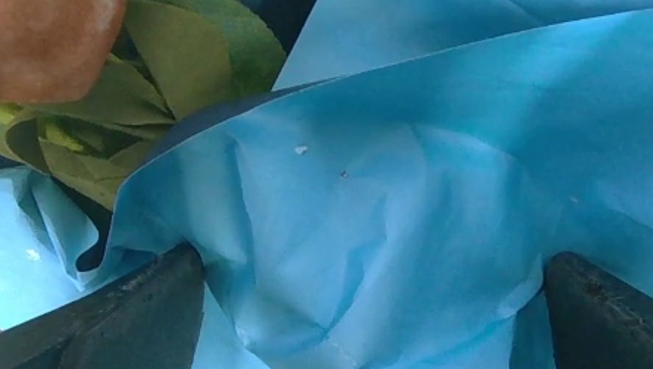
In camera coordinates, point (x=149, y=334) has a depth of 117 mm.
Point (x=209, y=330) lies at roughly 138 mm from the camera.
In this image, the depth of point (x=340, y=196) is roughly 121 mm.
